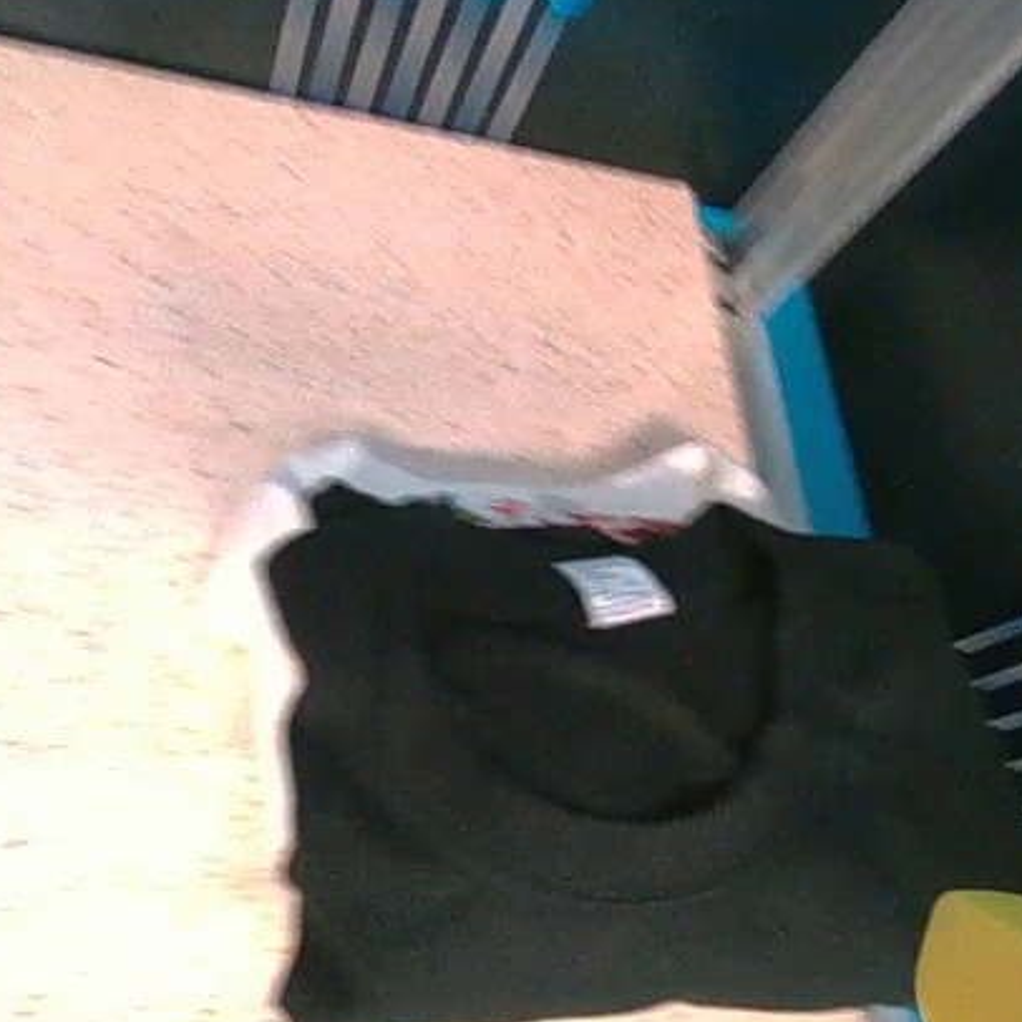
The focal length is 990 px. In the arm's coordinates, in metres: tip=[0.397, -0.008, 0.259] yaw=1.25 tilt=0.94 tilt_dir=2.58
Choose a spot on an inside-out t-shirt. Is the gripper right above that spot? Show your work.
Inside-out t-shirt: at (612, 821)
Spot straight below the gripper: (177, 1012)
Gap right in the image: about 0.103 m
Gap up in the image: about 0.046 m
Image right, in the arm's axes = (cos(yaw), sin(yaw)) = (cos(1.25), sin(1.25)) = (0.315, 0.949)
Image up, in the arm's axes = (-sin(yaw), cos(yaw)) = (-0.949, 0.315)
Move = gap right * image right + gap up * image up = 0.103 * (0.315, 0.949) + 0.046 * (-0.949, 0.315) = (-0.011, 0.112) m
New position = tip + move = (0.397, -0.008) + (-0.011, 0.112) = (0.386, 0.104) m
Distance to move = sqrt((-0.011)^2 + 0.112^2) = 0.113 m
Lined up (within 0.02 m)? 0.113 >= 0.02, so no
